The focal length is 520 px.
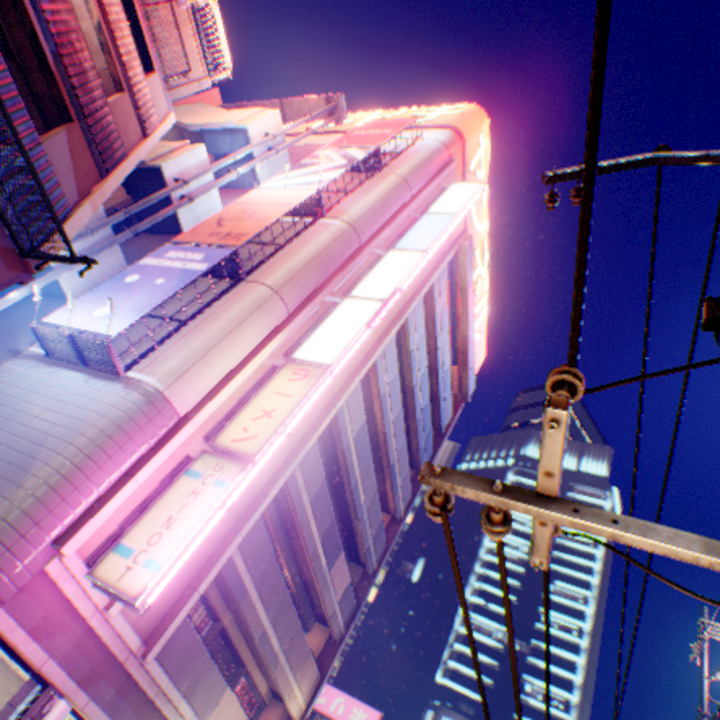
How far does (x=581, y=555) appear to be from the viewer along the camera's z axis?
2534 inches

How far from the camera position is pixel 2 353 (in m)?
12.8

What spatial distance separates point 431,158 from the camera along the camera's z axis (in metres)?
22.3

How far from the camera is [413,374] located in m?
23.7

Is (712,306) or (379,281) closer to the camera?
(712,306)

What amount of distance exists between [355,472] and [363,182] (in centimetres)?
1093

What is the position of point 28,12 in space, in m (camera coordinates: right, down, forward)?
(-5.41, -5.66, 8.17)

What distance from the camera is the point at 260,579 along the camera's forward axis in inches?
584

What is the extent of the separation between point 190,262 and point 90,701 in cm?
1017

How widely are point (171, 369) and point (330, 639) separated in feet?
49.7

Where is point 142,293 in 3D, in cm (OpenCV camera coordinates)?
(-534, -163, 1235)

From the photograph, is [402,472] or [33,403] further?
[402,472]

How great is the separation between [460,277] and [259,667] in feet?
65.0

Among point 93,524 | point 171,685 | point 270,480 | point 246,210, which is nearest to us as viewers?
point 93,524

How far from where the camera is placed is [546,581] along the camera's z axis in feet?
10.3

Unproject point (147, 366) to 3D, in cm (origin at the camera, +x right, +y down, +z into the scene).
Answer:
(-480, 15, 1134)

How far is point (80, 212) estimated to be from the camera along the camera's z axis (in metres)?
8.44

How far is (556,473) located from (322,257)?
1405 centimetres

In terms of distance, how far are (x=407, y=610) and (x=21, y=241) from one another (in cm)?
6309

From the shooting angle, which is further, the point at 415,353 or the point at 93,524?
the point at 415,353

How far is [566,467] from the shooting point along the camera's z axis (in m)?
75.5

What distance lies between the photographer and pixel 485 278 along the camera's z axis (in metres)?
32.5

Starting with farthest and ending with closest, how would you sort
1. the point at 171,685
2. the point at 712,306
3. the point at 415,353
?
the point at 415,353 > the point at 171,685 > the point at 712,306
